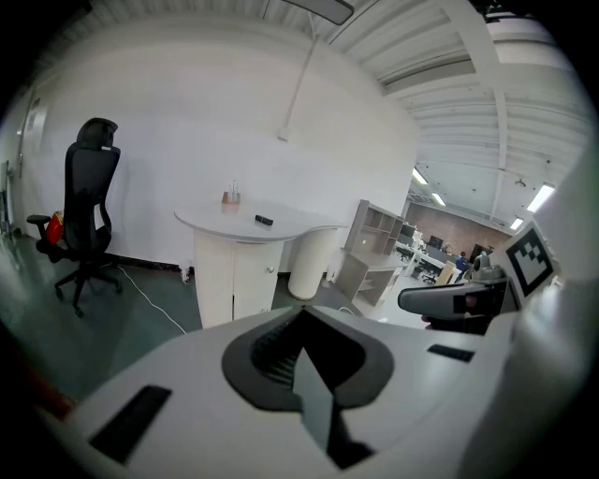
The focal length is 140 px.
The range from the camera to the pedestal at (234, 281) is 47 cm.
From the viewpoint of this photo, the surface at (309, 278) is 118 cm away.
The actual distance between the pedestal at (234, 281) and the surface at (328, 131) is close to 138 cm.
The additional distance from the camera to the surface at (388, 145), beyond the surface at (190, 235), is 44 cm.
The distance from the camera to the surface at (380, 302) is 180 cm.
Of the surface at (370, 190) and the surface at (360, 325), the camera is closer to the surface at (360, 325).
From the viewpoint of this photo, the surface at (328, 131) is 109 cm away.
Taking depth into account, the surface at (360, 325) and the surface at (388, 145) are 210 cm apart.
